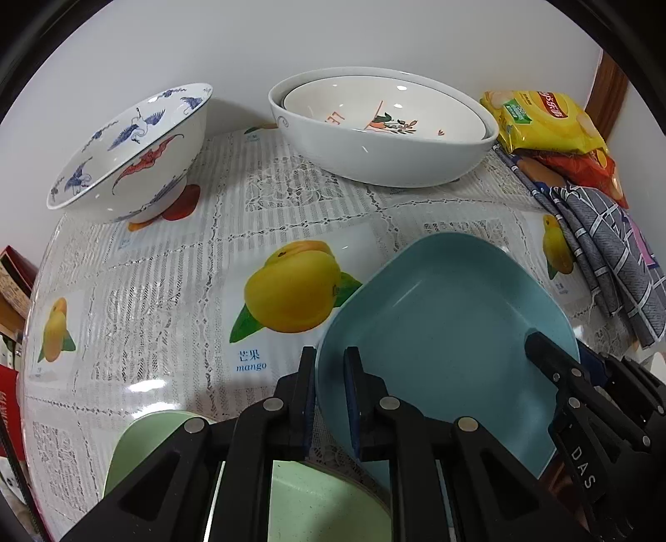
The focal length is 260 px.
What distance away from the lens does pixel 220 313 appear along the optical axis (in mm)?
142

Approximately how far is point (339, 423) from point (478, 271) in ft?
0.41

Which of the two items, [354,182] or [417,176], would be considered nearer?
[417,176]

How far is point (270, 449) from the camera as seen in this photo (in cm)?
6.2

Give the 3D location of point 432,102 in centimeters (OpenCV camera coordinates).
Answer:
(11.1, -20.1, 20.4)

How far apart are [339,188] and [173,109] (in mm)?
209

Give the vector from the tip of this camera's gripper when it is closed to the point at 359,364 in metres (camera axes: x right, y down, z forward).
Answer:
(0.013, -0.005, -0.029)

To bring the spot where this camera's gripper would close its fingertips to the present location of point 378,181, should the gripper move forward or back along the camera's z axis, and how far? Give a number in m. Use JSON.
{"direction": "forward", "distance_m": 0.038}

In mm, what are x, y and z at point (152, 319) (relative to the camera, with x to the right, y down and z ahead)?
(-119, 20, 142)

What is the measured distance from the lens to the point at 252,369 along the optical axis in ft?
0.43

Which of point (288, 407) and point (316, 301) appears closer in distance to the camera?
point (288, 407)

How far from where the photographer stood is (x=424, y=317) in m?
0.14

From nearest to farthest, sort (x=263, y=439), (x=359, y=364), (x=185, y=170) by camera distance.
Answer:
(x=263, y=439)
(x=359, y=364)
(x=185, y=170)

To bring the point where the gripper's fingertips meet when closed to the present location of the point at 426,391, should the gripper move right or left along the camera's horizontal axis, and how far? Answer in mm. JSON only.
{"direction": "right", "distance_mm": 53}

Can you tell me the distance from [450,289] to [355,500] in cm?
12.7

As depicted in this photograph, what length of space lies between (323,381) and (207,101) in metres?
0.21

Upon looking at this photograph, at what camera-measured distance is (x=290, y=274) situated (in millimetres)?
148

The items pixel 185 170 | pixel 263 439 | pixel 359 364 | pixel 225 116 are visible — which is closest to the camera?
pixel 263 439

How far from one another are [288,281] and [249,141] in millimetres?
193

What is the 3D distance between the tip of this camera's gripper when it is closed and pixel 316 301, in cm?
3.2

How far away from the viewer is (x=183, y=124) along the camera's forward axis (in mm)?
124

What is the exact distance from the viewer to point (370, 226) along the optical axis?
0.563 ft

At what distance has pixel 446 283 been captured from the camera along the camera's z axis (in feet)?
0.48

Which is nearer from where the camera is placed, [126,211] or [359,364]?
[359,364]

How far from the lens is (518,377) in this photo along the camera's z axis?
11.9 cm

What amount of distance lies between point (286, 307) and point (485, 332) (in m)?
0.12

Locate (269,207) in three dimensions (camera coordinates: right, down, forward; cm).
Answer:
(-4.6, -6.4, 18.6)
